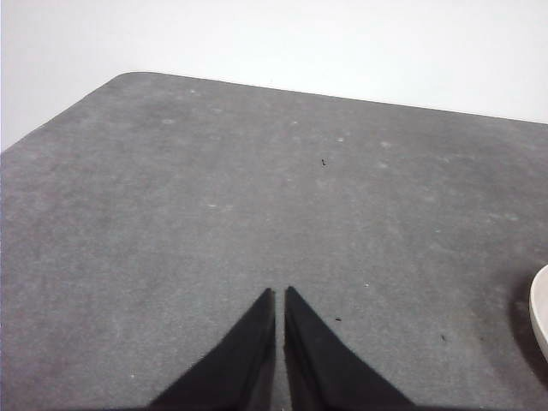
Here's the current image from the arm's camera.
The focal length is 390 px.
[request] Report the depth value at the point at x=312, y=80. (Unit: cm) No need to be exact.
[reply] 70 cm or so.
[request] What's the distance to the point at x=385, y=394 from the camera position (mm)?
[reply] Approximately 70 mm.
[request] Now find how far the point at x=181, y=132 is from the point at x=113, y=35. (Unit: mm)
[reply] About 295 mm apart.
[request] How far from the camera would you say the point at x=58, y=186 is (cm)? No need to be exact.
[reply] Roughly 37 cm from the viewpoint.
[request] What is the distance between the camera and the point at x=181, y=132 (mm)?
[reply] Its depth is about 509 mm.
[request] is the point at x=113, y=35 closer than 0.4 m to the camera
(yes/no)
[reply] No.
